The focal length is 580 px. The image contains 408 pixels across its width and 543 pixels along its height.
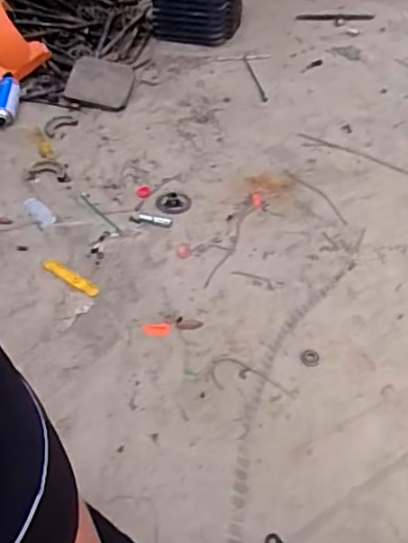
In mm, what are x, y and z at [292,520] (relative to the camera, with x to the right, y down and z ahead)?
(136, 387, 920)

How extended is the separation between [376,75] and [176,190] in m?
0.844

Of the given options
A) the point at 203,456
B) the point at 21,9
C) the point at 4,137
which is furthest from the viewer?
the point at 21,9

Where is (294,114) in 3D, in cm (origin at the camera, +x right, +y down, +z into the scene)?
(26.6, -46.2, 169.8)

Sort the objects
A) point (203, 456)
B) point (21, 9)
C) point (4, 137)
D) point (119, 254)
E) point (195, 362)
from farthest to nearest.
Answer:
point (21, 9) > point (4, 137) > point (119, 254) > point (195, 362) > point (203, 456)

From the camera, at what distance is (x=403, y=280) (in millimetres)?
1275

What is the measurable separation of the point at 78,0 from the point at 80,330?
1.273 metres

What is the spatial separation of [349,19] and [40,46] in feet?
3.743

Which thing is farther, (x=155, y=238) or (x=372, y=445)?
(x=155, y=238)

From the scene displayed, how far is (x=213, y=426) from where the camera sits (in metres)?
1.034

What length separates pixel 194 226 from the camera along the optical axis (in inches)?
53.34

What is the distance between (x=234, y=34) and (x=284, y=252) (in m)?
1.023

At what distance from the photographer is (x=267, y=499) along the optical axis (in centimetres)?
94.5

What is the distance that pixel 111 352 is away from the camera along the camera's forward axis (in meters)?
1.128

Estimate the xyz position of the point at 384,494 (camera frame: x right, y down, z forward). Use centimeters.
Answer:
(29.0, 36.0, 96.0)

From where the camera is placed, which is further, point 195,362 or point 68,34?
point 68,34

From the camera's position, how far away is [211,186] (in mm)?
1449

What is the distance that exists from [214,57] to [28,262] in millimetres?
1010

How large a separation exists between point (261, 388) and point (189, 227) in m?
0.436

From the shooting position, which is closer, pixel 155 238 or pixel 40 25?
pixel 155 238

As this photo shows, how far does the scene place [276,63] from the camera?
6.078ft

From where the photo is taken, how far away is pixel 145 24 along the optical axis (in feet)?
6.257

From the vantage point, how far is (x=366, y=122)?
168.2cm
